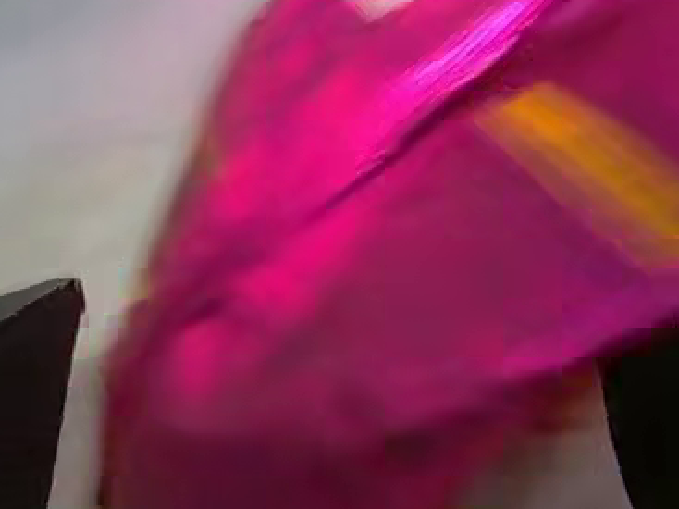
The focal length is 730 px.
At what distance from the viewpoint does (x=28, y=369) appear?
0.081 metres

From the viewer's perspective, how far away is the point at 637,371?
0.086m

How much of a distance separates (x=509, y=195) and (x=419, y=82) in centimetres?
2.3

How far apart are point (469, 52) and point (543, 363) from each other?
0.044 metres

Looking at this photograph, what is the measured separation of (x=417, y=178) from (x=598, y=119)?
0.023 m

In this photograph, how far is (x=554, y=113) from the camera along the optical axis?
0.095 meters

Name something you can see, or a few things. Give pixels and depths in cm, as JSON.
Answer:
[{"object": "magenta packet", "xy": [470, 174], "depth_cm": 9.1}]

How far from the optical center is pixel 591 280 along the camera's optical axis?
8.3 cm

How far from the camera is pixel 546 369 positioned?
0.081 m

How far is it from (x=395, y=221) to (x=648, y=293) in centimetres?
3.0

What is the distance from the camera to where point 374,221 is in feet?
0.318

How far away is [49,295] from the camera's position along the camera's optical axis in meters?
0.091

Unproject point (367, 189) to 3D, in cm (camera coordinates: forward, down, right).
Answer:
(9.9, -0.9, 0.4)

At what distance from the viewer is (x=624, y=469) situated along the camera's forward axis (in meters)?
0.091

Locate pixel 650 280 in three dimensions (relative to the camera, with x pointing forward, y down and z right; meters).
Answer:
(0.083, 0.003, 0.033)
